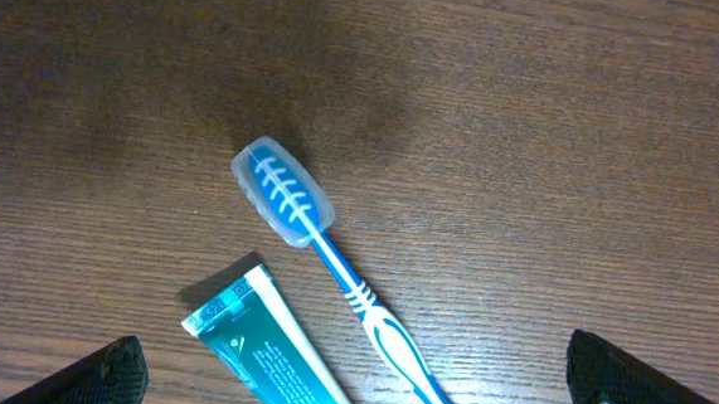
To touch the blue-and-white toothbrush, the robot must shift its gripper one inch left, one inch up and two inches forward.
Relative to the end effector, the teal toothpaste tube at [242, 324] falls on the left.
